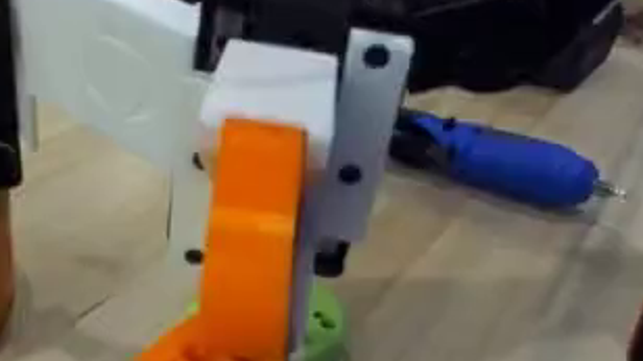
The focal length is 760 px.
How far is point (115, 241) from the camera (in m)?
0.512
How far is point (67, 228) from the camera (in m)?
0.520
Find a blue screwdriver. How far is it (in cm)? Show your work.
Position in the image: (516, 165)
Edges: (500, 194), (516, 134)
Span in pixels = √((516 − 500)² + (194 − 134)²) = 62 px
True span ≈ 4.6 cm
Depth = focal length × true span / span in pixels = 760 × 4.6 / 62 = 56.4 cm
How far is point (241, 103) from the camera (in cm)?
18.2
